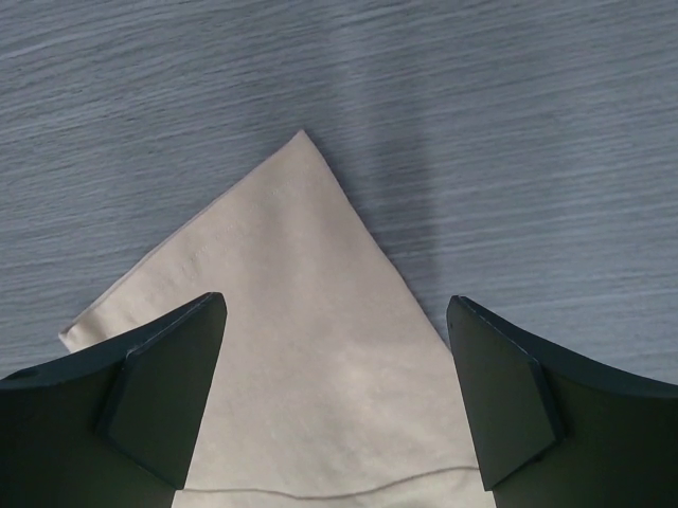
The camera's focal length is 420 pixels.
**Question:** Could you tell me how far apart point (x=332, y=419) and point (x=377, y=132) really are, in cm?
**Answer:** roughly 14.8 cm

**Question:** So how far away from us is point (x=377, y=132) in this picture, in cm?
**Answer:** Roughly 19.2 cm from the viewpoint.

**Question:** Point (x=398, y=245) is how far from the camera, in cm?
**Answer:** Somewhere near 20.0 cm.

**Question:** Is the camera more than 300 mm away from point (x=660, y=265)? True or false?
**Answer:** False.

